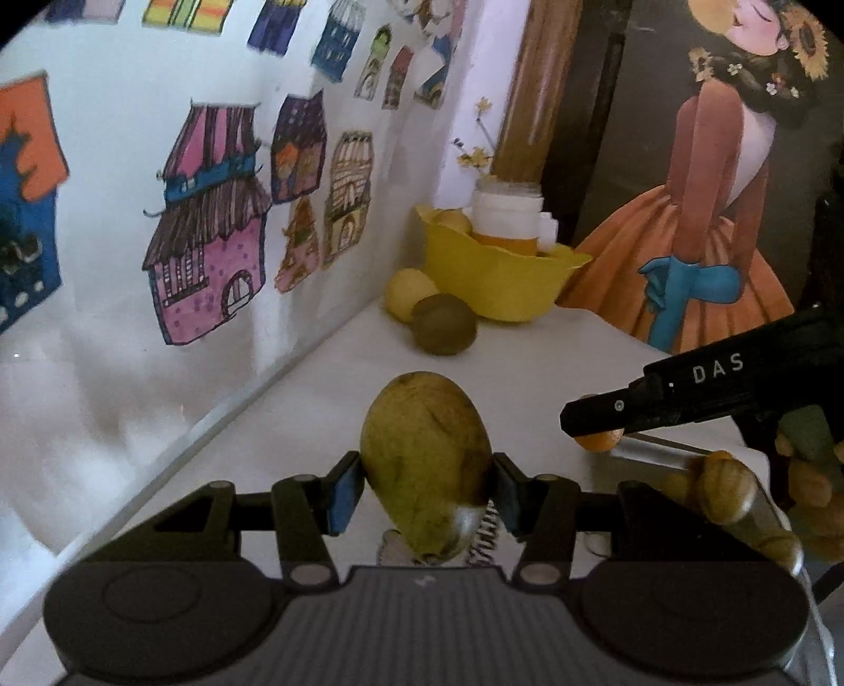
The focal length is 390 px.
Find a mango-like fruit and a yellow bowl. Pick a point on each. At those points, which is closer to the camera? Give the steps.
Mango-like fruit: pixel (426, 453), depth ≈ 12.7 cm
Yellow bowl: pixel (502, 284), depth ≈ 39.8 cm
Depths: 12.7 < 39.8
Closer: mango-like fruit
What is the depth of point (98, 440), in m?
0.110
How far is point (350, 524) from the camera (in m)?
0.190
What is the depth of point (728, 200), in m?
0.564
